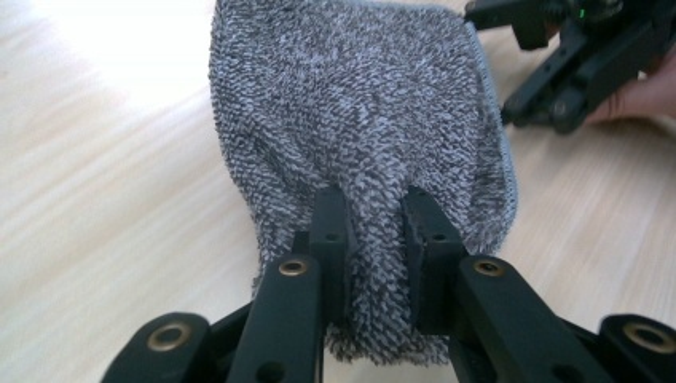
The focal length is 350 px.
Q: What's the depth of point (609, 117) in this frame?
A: 0.205 m
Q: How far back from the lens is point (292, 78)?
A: 0.133 m
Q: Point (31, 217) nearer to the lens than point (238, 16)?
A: No
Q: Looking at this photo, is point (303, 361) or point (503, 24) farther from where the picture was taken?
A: Point (503, 24)
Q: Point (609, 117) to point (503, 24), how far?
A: 0.086 m
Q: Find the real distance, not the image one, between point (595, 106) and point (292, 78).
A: 0.154 m
